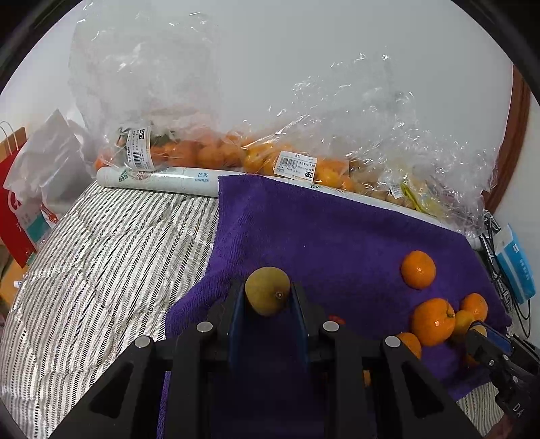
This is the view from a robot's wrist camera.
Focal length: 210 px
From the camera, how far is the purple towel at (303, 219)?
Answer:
8.0 in
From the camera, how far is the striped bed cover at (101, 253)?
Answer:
6.3 in
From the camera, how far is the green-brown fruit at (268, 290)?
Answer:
4.2 in
